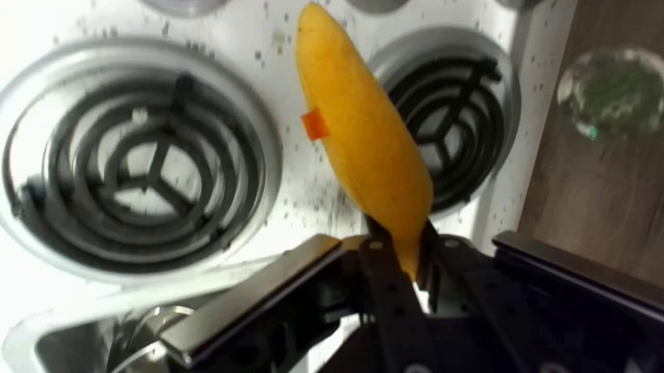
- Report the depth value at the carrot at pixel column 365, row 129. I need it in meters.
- about 0.140m
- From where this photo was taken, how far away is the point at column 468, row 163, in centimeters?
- about 28.0cm
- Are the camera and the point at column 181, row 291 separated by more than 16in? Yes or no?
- no
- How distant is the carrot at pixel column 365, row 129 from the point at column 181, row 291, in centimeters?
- about 17.4cm
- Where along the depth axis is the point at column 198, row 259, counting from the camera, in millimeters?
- about 228mm
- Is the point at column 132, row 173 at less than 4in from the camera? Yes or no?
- no
